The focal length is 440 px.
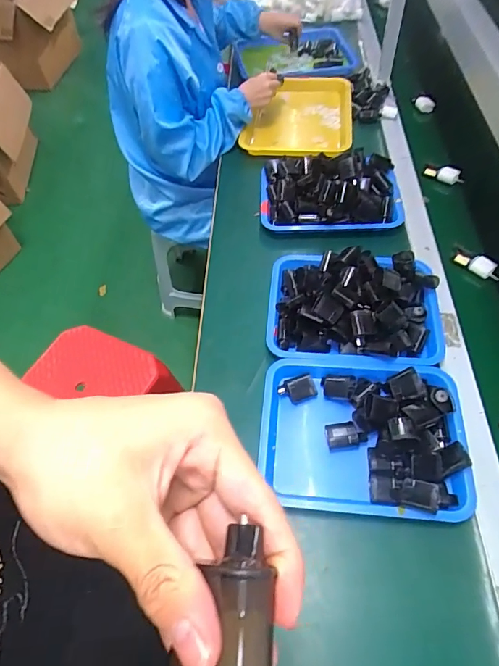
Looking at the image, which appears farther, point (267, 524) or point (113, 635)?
point (113, 635)

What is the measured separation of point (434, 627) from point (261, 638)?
47.9 centimetres

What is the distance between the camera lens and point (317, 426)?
0.66m

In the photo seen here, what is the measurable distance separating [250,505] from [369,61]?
4.655 feet

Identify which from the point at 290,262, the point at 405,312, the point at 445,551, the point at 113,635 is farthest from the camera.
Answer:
the point at 290,262

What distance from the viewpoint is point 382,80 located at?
119.9 cm

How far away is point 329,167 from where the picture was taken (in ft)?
2.96

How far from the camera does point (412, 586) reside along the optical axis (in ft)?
1.73

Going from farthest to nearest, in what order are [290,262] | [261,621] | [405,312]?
[290,262], [405,312], [261,621]

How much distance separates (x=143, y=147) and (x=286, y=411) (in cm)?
75.0

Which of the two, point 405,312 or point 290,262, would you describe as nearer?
point 405,312

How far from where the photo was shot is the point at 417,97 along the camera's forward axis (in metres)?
1.15

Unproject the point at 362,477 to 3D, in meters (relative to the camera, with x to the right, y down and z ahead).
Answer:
(0.157, 0.201, 0.605)

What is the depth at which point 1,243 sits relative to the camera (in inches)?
73.33

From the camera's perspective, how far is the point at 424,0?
1.05 meters

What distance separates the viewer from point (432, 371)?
0.67 metres

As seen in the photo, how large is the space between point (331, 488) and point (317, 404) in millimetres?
125

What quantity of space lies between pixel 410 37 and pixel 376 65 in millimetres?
128

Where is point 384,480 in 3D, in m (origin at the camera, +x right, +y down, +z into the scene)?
(0.183, 0.200, 0.591)

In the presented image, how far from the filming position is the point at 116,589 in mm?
320

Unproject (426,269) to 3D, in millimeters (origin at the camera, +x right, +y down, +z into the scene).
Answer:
(327, -118, 805)

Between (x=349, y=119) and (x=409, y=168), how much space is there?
0.674 feet

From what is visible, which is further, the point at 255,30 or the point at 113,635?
the point at 255,30
